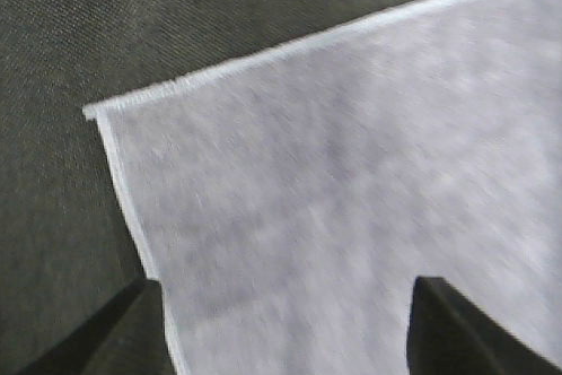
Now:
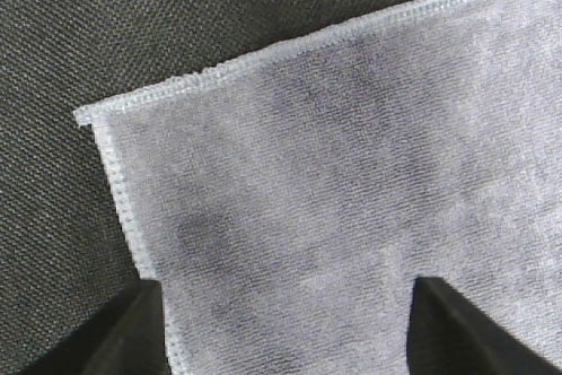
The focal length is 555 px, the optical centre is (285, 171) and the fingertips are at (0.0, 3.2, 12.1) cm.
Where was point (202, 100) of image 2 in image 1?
[177, 102]
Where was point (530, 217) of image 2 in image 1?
[418, 185]
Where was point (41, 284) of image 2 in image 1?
[53, 241]
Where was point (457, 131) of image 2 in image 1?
[362, 123]
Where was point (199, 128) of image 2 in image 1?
[174, 122]
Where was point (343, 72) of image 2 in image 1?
[279, 82]
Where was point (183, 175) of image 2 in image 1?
[162, 156]
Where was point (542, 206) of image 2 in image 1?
[426, 177]
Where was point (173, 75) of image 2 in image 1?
[155, 82]
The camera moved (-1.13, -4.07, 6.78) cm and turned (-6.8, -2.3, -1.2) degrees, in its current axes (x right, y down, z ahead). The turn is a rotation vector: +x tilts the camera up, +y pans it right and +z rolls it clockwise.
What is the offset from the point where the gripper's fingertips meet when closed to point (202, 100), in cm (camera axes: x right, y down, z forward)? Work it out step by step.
Match in image 1: (177, 102)
Lens distortion: small
With the camera's turn undone = (177, 102) rotated by (6.8, 2.3, 1.2) degrees = (200, 32)
Parallax in y = 32 − 100 = -68 px
Pixels from centre = 32 − 171 = -139 px
Depth = (focal length × move down − pixels from centre × move ahead) ÷ parallax = (555 × (-4.07) − (-139) × 6.78) ÷ (-68) = (-2258.85 − (-942.42)) ÷ (-68) = -1316.43 ÷ (-68) = 19.4 cm
Right of the camera = (x − centre x) × depth ÷ focal length = (202 − 285) × 19.4 ÷ 555 = -2.9 cm
Down from the camera = (y − centre y) × depth ÷ focal length = (100 − 171) × 19.4 ÷ 555 = -2.5 cm
From the fingertips = (right, down, depth) − fingertips = (-2.9, -2.5, 19.4) − (0.0, 3.2, 12.1) = (-2.9, -5.7, 7.3) cm
Between the fingers? no
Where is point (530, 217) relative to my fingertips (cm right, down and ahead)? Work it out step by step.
Match in image 1: (418, 185)
Lens distortion: small
With the camera's turn undone = (418, 185) rotated by (6.8, 2.3, 1.2) degrees = (443, 122)
Parallax in y = 122 − 217 = -95 px
Pixels from centre = 122 − 171 = -49 px
Depth = (focal length × move down − pixels from centre × move ahead) ÷ parallax = (555 × (-4.07) − (-49) × 6.78) ÷ (-95) = (-2258.85 − (-332.22)) ÷ (-95) = -1926.63 ÷ (-95) = 20.3 cm
Right of the camera = (x − centre x) × depth ÷ focal length = (530 − 285) × 20.3 ÷ 555 = 9.0 cm
Down from the camera = (y − centre y) × depth ÷ focal length = (217 − 171) × 20.3 ÷ 555 = 1.7 cm
From the fingertips = (right, down, depth) − fingertips = (9.0, 1.7, 20.3) − (0.0, 3.2, 12.1) = (9.0, -1.5, 8.2) cm
Between the fingers? no
